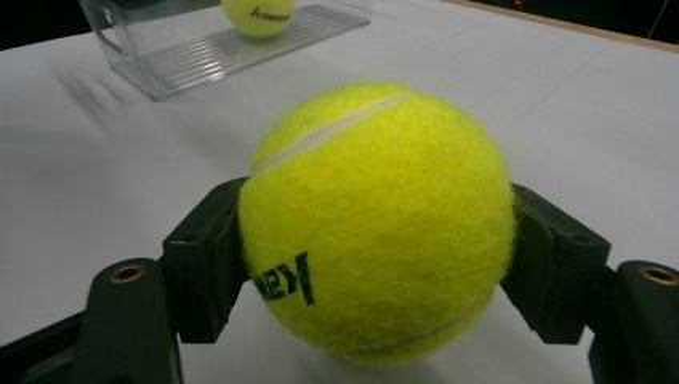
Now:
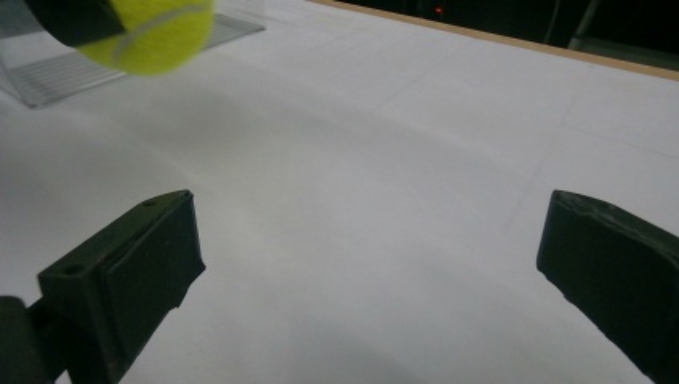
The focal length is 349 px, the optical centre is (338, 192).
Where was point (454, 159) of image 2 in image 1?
[629, 194]
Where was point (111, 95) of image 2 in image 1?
[227, 90]
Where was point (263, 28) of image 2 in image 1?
[368, 21]
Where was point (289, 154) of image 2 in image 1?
hidden
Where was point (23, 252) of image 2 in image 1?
hidden
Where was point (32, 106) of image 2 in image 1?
[156, 98]
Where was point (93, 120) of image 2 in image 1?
[215, 118]
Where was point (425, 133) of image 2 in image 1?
[583, 158]
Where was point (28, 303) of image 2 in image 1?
hidden
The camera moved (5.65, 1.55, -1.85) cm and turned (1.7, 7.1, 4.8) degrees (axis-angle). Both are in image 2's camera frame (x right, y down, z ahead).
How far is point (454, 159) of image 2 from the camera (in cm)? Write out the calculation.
Same point in image 1: (629, 194)
Lens distortion: small
With the camera's turn undone = (629, 194) rotated by (-1.7, -7.1, -4.8) degrees = (562, 183)
Shift in x = 562 - 454 = 108 px
Pixels from centre = 562 - 338 = 224 px
Depth = (focal length * move right - pixels from centre * move ahead) / shift = (349 * 5.65 - 224 * (-1.85)) / 108 = (1971.85 - (-414.4)) / 108 = 2386.25 / 108 = 22.1 cm
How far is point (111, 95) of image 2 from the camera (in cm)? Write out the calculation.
Same point in image 1: (227, 90)
Lens distortion: small
With the camera's turn undone = (227, 90) rotated by (-1.7, -7.1, -4.8) degrees = (170, 108)
Shift in x = 170 - 111 = 59 px
Pixels from centre = 170 - 338 = -168 px
Depth = (focal length * move right - pixels from centre * move ahead) / shift = (349 * 5.65 - (-168) * (-1.85)) / 59 = (1971.85 - 310.8) / 59 = 1661.05 / 59 = 28.2 cm
